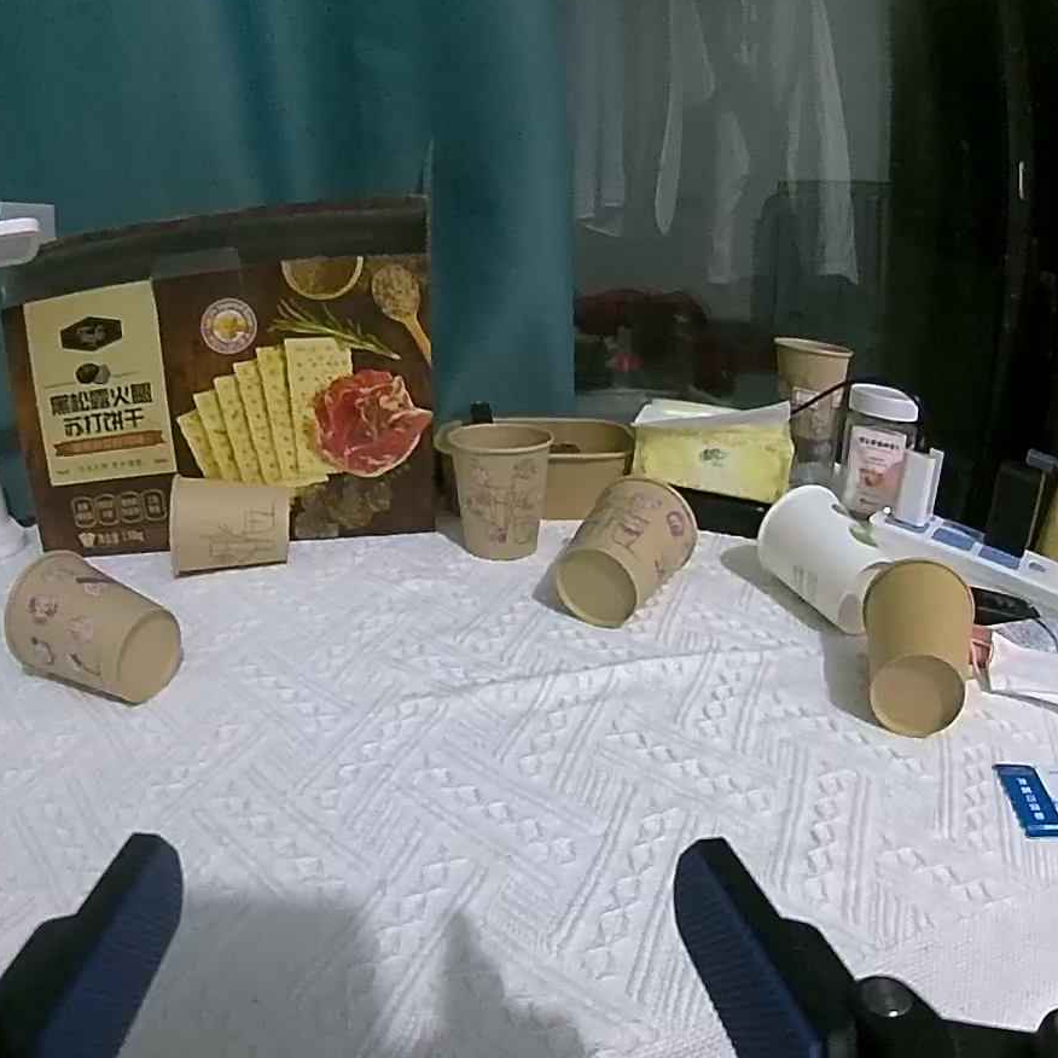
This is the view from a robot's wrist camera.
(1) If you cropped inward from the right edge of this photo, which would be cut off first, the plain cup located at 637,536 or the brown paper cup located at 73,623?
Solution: the plain cup
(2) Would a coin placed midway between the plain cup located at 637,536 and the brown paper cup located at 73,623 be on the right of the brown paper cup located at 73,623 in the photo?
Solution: yes
